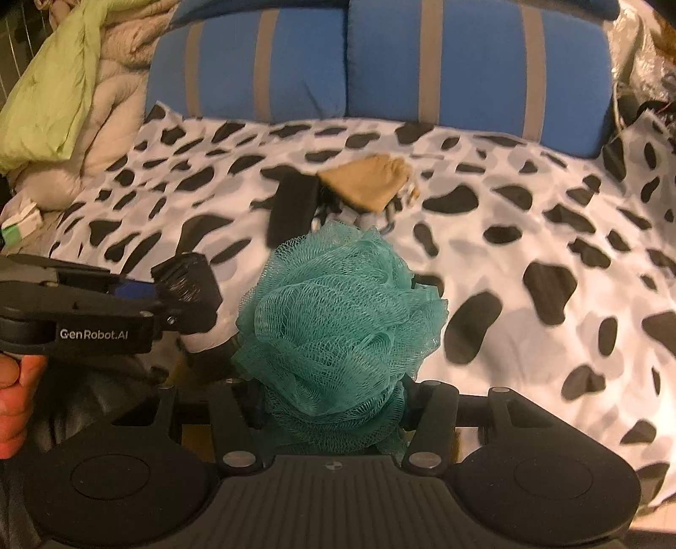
**Question:** Does the gap between the lens and the point at (426, 447) exceed 8.8 cm?
**Answer:** Nope

**Question:** distance from camera to the point at (192, 524)?
**Answer:** 3.7 cm

**Question:** In this picture, how far from the camera is the point at (179, 373)?
**Answer:** 26.7 cm

**Question:** Let me know the depth of the point at (161, 117).
**Answer:** 67.2 cm

**Question:** I wonder if the point at (485, 370) is further away from the camera than the point at (173, 399).
**Answer:** Yep

**Question:** Let me know the depth of the point at (441, 294).
**Answer:** 29.5 cm

